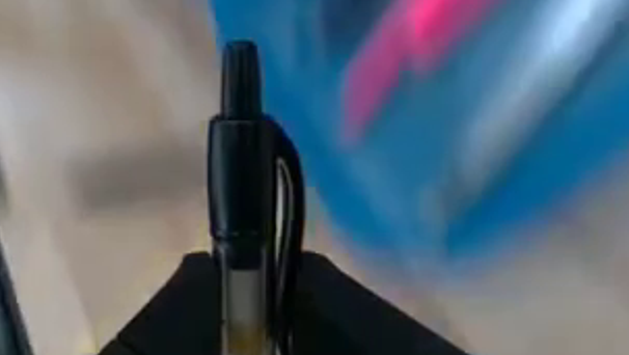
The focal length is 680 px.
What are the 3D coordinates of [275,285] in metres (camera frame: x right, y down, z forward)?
(-0.006, 0.015, 0.097)

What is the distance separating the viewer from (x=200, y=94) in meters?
0.30

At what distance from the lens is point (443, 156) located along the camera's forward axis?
0.23m

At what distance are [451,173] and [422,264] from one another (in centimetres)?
3.0

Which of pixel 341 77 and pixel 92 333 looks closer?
pixel 341 77

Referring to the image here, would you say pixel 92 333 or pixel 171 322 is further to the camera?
pixel 92 333

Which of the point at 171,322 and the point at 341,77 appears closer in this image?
the point at 171,322

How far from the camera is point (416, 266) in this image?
0.742 ft

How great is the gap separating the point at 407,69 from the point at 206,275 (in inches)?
6.34

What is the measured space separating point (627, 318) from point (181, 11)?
0.22m

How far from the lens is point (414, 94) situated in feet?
0.78

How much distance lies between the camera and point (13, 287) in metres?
0.35

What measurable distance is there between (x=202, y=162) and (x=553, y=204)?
14.1cm

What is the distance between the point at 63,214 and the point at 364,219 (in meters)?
0.18

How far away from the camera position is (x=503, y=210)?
21.2 centimetres

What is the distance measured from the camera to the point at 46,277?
33.2cm

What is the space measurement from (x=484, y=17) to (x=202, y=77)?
0.412 ft

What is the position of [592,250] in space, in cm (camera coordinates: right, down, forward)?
(7.4, 2.0, 20.1)

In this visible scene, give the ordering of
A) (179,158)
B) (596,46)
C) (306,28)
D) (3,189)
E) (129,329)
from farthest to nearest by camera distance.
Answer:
1. (3,189)
2. (179,158)
3. (306,28)
4. (596,46)
5. (129,329)

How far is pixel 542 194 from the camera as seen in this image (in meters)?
0.21

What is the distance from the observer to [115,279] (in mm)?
303

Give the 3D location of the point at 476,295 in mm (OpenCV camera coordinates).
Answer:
(47, 35, 214)

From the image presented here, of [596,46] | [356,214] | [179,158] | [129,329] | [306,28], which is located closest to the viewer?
[129,329]
